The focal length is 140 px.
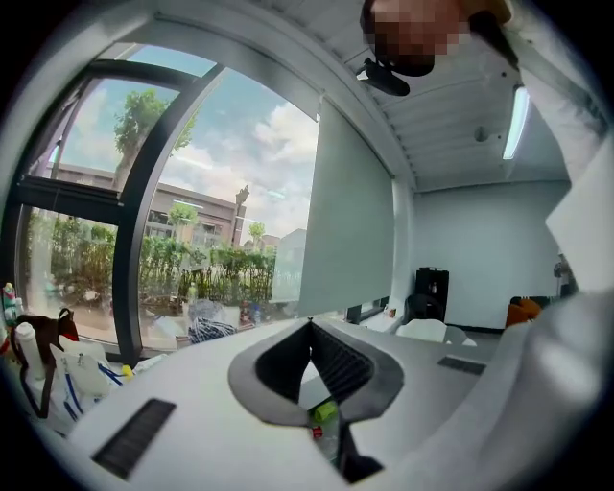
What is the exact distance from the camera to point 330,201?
3.334ft

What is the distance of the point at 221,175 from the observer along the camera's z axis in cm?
60.4

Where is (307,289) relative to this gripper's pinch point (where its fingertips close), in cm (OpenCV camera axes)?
(-0.7, 20.6, 74.1)

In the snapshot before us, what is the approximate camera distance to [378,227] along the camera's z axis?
1.597 m

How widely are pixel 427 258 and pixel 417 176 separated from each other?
66.08 inches

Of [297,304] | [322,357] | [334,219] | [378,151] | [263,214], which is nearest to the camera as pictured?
[322,357]

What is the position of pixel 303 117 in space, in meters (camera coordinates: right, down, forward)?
(-0.028, -0.984, 0.888)

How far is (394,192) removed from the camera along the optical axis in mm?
2120

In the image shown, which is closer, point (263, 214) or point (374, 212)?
point (263, 214)

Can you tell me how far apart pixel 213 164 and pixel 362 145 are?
5.399 ft

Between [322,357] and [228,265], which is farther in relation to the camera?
[228,265]

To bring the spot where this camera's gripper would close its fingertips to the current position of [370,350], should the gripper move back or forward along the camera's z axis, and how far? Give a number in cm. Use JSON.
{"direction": "back", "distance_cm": 5.0}

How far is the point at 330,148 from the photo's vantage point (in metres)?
1.051

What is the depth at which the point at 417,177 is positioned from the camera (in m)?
2.442

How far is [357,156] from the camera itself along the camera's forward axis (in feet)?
4.431

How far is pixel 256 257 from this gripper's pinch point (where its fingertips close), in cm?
69.7

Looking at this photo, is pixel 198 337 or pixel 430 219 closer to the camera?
pixel 198 337

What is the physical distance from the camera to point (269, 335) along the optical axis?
0.080 m

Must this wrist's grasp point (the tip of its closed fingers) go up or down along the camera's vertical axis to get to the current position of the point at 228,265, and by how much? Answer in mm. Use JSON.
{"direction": "down", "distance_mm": 42}

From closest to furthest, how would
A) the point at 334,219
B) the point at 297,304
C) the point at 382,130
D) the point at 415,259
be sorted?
the point at 297,304 → the point at 334,219 → the point at 382,130 → the point at 415,259

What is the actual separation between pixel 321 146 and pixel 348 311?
5.049 feet

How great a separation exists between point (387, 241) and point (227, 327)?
6.329ft

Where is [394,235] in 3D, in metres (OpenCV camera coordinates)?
(1.343, -0.166, 2.026)

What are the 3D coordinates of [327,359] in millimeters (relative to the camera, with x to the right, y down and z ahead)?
(14, 77, 83)

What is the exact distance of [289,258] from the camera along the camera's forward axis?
2.792 ft

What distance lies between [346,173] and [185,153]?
3.851 feet

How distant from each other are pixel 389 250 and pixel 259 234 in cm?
180.2
